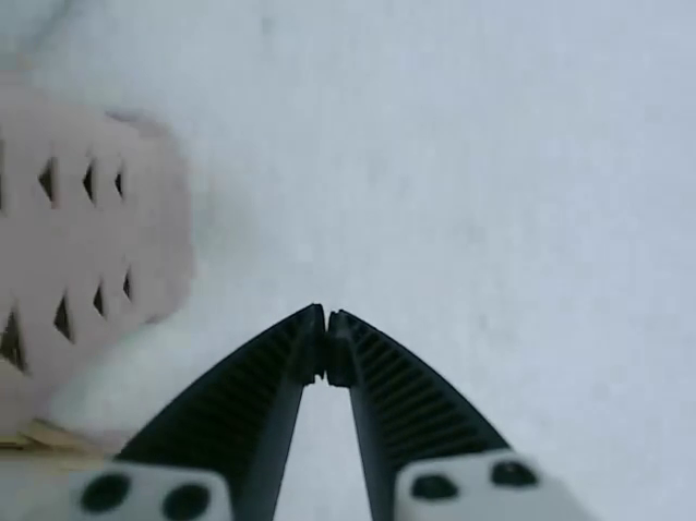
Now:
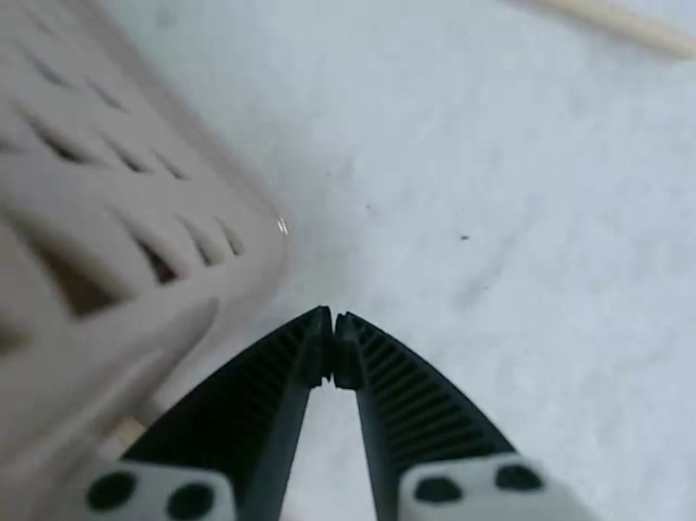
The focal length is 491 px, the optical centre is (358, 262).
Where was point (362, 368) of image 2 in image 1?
on the gripper
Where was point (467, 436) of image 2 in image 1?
on the gripper
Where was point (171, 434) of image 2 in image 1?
on the gripper
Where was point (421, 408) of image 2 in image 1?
on the gripper
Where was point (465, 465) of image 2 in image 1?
on the gripper
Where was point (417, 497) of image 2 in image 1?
on the gripper
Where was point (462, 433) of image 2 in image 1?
on the gripper
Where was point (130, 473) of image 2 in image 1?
on the gripper
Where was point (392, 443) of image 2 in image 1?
on the gripper
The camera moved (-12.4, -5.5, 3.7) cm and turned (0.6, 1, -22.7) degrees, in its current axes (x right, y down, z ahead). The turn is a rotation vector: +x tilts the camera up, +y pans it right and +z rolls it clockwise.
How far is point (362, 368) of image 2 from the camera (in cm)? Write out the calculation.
Same point in image 1: it moves with the camera, so can't triangulate
Estimated depth: about 11.2 cm
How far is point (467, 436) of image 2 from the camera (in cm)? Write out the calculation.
Same point in image 1: it moves with the camera, so can't triangulate
Estimated depth: about 9.0 cm
